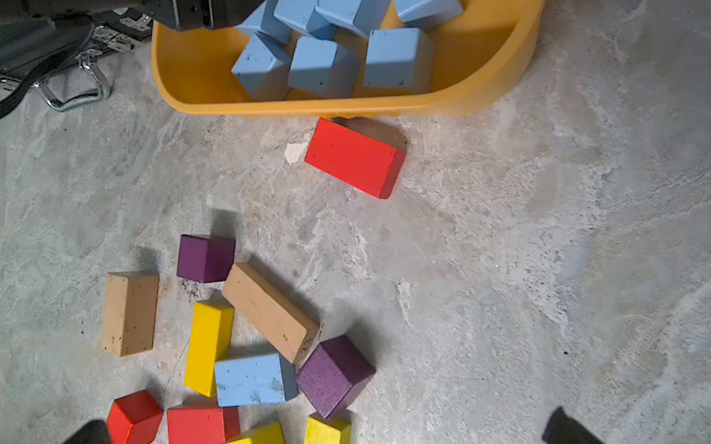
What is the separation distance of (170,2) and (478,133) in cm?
17.4

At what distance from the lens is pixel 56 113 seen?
45.0 cm

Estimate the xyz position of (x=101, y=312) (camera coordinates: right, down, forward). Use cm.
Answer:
(-23.7, 7.8, 39.0)

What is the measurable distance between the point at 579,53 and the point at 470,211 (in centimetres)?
9.2

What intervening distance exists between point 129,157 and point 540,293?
0.352m

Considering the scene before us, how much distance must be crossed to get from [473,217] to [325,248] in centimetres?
9.5

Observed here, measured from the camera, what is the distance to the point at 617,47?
0.727 ft

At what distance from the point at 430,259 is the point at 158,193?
0.244m

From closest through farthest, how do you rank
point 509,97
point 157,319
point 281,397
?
1. point 509,97
2. point 281,397
3. point 157,319

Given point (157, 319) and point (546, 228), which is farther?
point (157, 319)

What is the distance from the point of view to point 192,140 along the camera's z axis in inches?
13.76

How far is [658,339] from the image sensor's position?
8.28 inches

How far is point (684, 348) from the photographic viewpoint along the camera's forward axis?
0.206 m

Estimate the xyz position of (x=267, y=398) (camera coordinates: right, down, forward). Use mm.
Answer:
(-59, 107, 288)

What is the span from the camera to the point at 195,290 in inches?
13.41

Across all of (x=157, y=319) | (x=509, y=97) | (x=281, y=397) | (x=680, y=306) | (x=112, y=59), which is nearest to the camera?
(x=680, y=306)

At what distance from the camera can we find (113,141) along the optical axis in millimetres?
399

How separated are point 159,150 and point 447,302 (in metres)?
0.271

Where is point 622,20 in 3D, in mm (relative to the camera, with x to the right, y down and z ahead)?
(130, -93, 221)

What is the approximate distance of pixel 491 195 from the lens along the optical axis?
24.4 centimetres

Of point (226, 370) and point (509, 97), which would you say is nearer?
point (509, 97)

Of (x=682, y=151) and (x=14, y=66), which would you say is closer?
(x=682, y=151)

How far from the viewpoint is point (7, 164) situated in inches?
19.51
